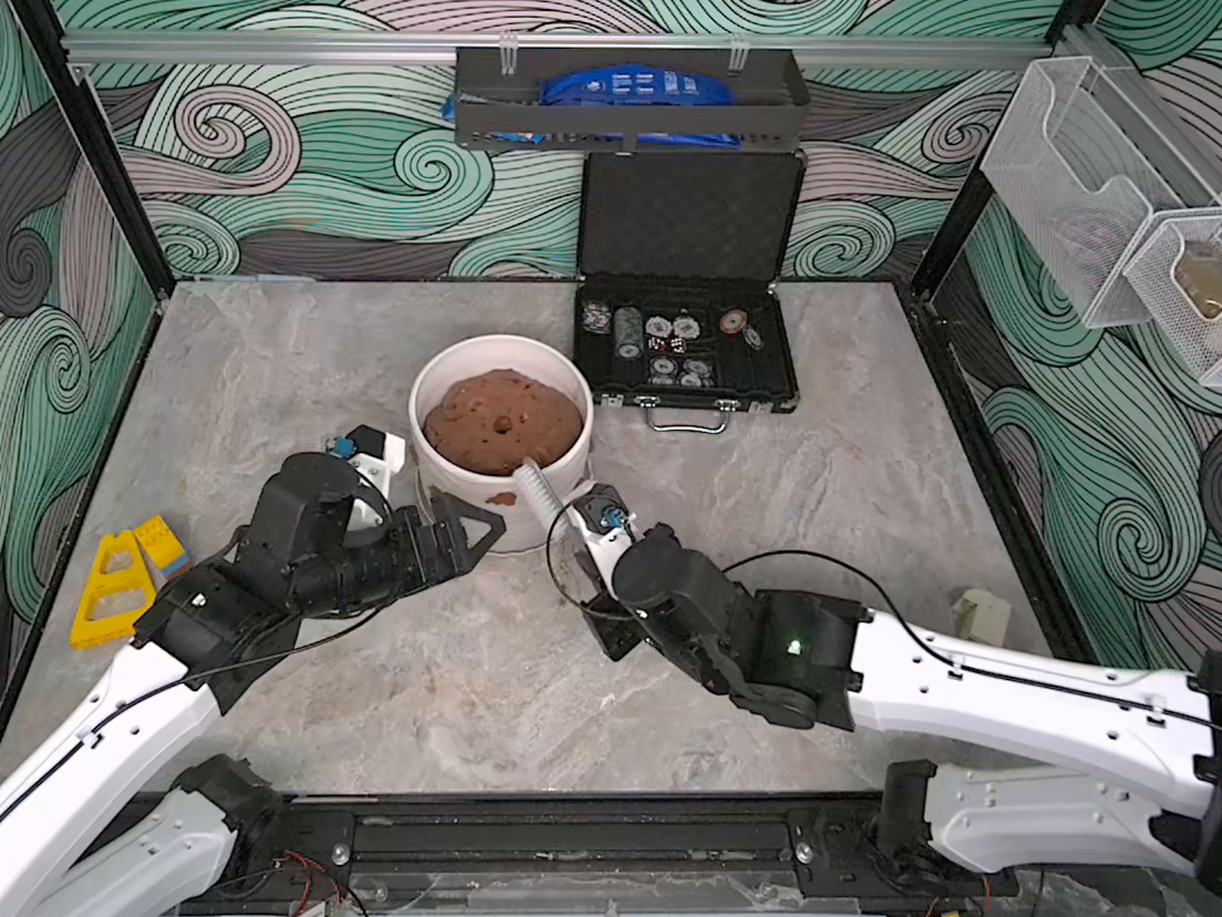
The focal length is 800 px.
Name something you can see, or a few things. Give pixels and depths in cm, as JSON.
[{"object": "black poker chip case", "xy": [679, 309], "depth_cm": 118.5}]
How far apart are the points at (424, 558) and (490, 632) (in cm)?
30.1
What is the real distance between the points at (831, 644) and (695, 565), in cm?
10.0
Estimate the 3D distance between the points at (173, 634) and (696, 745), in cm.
54.9
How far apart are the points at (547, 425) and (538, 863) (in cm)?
42.7
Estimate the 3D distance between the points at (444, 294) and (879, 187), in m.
0.650
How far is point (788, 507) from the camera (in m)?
0.991
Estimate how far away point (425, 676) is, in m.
0.856
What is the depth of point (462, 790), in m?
0.784
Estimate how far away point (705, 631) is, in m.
0.552
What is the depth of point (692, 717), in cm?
83.4
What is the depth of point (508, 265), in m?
1.270
